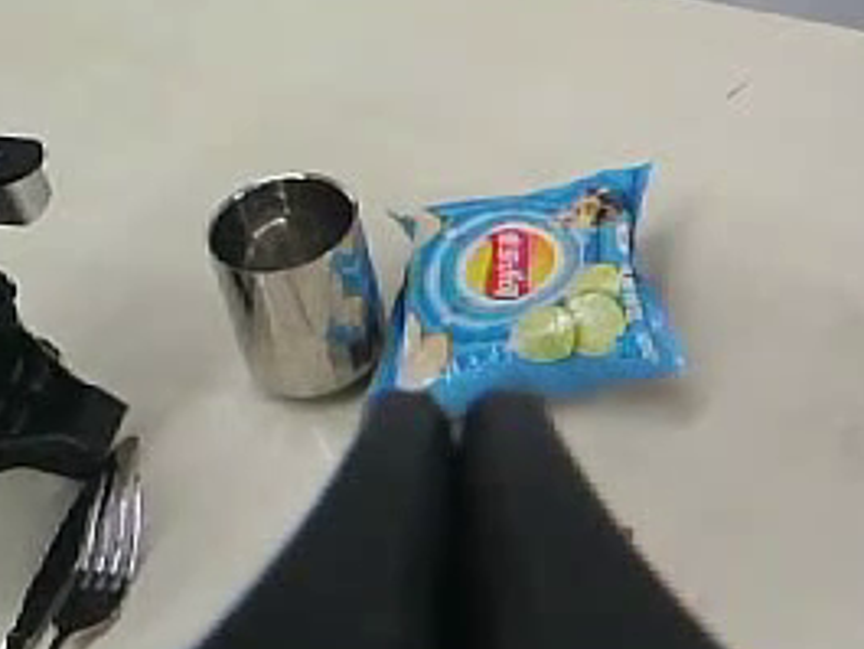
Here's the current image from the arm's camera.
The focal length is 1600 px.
**Question:** Does the cup measure under 11cm across?
A: No
B: Yes
**Answer:** B

**Question:** To sit in the horizontal centre of the image, should the cup move right or left?
A: right
B: left
**Answer:** A

